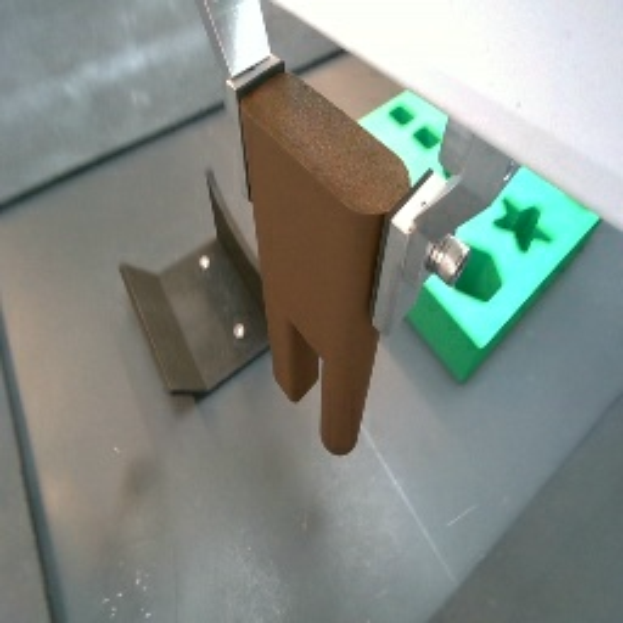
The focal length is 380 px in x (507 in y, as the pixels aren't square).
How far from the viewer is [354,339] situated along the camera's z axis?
5.67 inches

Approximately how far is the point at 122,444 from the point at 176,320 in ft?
0.315

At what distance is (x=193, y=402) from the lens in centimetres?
33.9

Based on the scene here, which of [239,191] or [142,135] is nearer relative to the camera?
[239,191]

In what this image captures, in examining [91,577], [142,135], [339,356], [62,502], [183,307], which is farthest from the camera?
[142,135]

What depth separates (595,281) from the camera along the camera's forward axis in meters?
0.404

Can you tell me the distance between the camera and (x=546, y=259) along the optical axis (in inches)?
13.73

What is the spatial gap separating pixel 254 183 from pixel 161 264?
0.969 ft

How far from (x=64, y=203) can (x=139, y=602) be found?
0.347 meters

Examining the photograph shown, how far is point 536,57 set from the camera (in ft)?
0.195

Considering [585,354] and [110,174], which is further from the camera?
[110,174]

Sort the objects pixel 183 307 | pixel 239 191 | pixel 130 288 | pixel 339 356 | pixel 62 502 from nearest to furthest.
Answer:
1. pixel 339 356
2. pixel 62 502
3. pixel 130 288
4. pixel 183 307
5. pixel 239 191

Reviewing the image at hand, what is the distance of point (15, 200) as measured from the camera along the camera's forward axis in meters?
0.442

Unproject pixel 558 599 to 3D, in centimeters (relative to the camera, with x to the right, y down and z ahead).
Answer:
(15.9, 13.5, 23.5)

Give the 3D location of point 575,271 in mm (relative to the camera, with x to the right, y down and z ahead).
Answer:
(295, -33, 409)

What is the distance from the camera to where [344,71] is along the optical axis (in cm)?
57.0

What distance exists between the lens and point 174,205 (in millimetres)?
443

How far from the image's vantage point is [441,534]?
29.4 cm

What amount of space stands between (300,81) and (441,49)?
0.073m

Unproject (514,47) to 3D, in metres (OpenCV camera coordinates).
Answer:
(0.034, -0.032, 0.061)

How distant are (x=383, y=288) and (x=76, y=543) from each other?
0.295 m

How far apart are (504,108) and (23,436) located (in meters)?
0.393

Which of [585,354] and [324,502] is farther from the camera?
[585,354]
